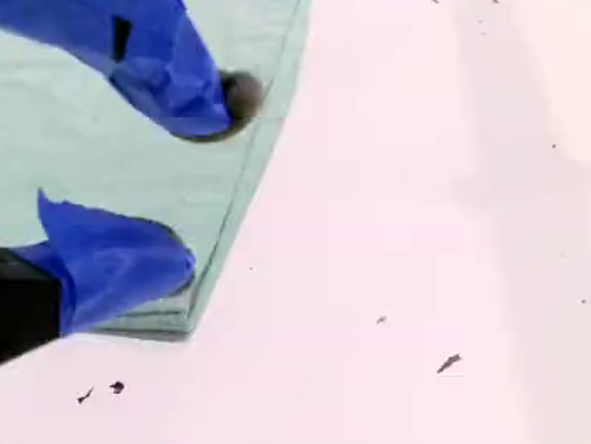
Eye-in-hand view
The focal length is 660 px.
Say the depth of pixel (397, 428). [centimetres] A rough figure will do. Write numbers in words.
twenty centimetres
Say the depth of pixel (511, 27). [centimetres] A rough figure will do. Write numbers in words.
thirty-nine centimetres
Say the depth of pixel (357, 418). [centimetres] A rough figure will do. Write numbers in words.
twenty-one centimetres
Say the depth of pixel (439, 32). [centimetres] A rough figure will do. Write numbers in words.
thirty-eight centimetres
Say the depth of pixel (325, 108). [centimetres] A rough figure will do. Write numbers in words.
thirty-three centimetres
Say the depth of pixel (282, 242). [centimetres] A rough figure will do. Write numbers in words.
twenty-seven centimetres
